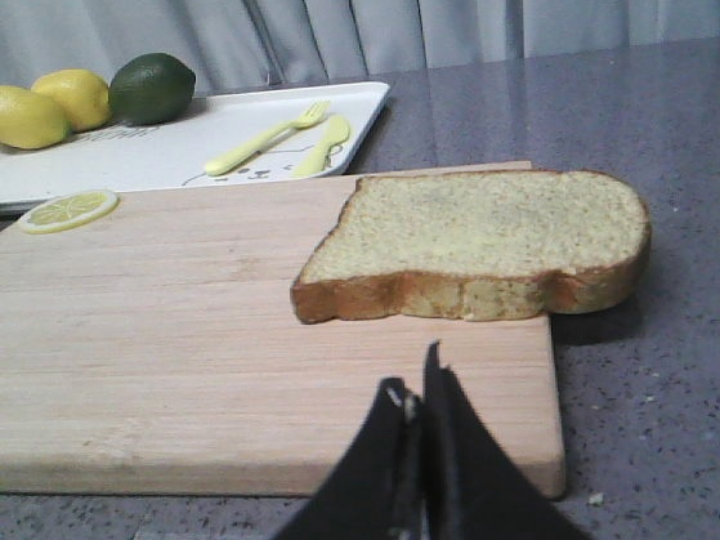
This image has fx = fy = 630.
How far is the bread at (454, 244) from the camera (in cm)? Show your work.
Actual size ≈ 14.1 cm
Opposite edges: (318, 247), (650, 242)
Apparent size = sqrt((650 - 318)^2 + (247 - 242)^2) = 332 px
Distance from the camera = focal length * actual size / apparent size = 630 * 14.1 / 332 = 26.8 cm
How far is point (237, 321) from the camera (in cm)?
27.0
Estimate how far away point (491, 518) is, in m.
0.070
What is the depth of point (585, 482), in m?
0.192
